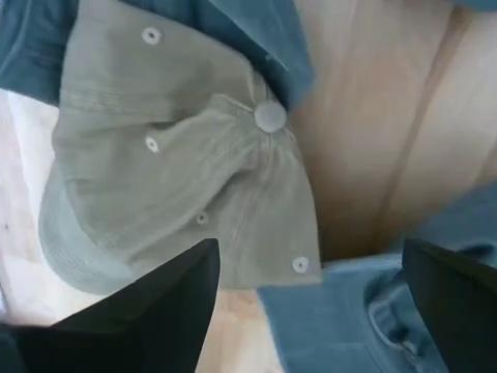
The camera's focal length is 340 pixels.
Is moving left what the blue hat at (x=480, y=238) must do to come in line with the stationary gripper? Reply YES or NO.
YES
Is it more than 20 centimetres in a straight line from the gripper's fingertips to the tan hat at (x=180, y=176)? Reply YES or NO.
NO
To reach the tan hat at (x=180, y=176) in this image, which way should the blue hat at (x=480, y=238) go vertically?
up
